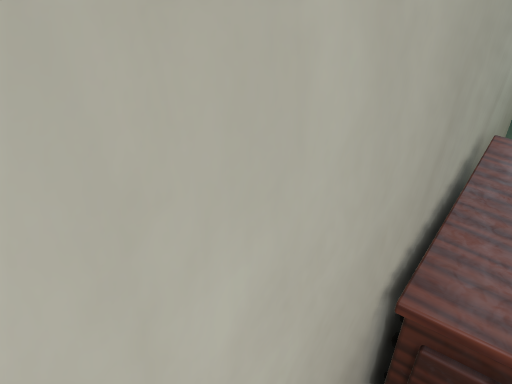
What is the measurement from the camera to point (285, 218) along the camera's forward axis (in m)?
0.359

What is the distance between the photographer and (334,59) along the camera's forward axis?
1.092 feet

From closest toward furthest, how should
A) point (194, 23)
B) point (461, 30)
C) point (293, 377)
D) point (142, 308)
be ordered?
point (194, 23) → point (142, 308) → point (293, 377) → point (461, 30)

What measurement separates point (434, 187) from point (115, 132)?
866 millimetres

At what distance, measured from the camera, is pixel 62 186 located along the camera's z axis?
0.173 meters

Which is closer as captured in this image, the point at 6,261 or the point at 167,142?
the point at 6,261

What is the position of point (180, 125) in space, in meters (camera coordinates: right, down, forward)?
(-0.035, -0.031, 0.217)

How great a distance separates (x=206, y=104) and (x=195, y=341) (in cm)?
16.2

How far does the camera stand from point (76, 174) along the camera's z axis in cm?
17.7

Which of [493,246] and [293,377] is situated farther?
[493,246]

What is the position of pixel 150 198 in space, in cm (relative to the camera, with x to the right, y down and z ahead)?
(-4.9, 0.3, 21.7)

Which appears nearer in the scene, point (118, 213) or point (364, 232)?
point (118, 213)

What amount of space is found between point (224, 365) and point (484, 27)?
72.4cm

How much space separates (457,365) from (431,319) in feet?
0.404

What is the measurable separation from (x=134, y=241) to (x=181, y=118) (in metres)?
0.062

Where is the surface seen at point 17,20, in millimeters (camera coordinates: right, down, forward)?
(-71, -51, 138)

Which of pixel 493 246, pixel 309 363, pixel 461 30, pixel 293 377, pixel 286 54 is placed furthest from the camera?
pixel 493 246

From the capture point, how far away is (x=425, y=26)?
0.494m

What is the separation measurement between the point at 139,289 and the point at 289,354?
305 millimetres

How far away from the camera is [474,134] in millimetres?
1200

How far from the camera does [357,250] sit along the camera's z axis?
1.926 feet

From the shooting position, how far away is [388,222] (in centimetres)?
68.6

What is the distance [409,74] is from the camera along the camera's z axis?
50.7 centimetres
